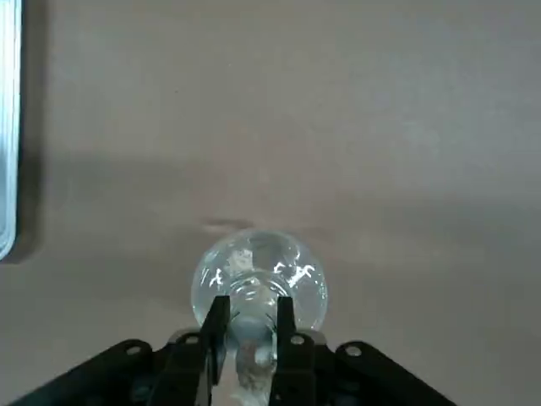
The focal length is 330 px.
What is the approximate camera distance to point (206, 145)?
0.22 metres

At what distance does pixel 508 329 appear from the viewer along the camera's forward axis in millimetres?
261

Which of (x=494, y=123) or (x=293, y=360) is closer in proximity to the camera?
(x=293, y=360)

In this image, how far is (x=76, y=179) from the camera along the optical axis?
0.22 meters

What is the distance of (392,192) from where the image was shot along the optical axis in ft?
0.77

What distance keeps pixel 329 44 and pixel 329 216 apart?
0.12 metres

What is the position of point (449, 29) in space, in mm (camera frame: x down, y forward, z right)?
(-118, 214, 117)

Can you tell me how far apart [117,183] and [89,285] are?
79 millimetres

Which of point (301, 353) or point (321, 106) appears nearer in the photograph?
point (301, 353)

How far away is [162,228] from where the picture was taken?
0.760 feet

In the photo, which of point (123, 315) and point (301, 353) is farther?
point (123, 315)

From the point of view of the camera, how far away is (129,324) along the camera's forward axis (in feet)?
0.80

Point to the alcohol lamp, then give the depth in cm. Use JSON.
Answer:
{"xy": [259, 282], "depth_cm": 16.9}

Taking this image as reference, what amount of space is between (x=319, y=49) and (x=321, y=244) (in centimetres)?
13.3

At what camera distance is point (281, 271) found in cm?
19.4

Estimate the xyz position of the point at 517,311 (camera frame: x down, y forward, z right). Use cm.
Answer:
(8.3, 25.8, 19.5)

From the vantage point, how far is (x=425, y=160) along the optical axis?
0.23 m

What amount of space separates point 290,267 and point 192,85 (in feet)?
0.44
